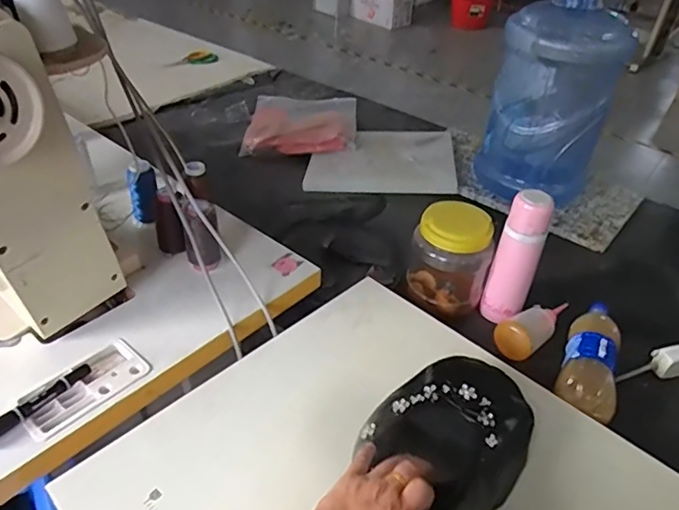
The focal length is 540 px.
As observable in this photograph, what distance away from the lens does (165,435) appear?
2.140 feet

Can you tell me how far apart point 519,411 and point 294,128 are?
930 mm

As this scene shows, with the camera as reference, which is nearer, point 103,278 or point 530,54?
point 103,278

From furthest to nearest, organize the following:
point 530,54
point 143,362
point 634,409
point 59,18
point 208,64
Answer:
point 208,64 → point 530,54 → point 634,409 → point 143,362 → point 59,18

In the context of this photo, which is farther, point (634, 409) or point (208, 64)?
point (208, 64)

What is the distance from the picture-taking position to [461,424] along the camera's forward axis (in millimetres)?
615

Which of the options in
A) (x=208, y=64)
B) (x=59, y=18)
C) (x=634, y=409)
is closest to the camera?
(x=59, y=18)

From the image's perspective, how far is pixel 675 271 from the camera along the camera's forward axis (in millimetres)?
1023

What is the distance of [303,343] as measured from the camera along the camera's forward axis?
77.9cm

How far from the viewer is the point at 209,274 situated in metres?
0.837

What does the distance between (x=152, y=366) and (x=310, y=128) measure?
816mm

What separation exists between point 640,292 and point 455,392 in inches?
21.38

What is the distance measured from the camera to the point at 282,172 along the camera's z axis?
1241 mm

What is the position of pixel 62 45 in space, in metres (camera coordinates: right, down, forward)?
(-0.320, -0.242, 0.625)

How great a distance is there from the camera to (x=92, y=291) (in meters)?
0.738

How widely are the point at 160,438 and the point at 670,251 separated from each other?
0.993m

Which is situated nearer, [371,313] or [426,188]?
[371,313]

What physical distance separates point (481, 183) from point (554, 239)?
0.699 feet

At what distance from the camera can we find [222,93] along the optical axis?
5.083 ft

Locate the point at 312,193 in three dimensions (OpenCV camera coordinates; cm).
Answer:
(-6.0, -13.5, 119.0)

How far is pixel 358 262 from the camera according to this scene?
100.6 cm

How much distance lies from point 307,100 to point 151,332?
3.282ft

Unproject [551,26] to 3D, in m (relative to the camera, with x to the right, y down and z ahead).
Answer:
(0.397, -0.427, 1.011)
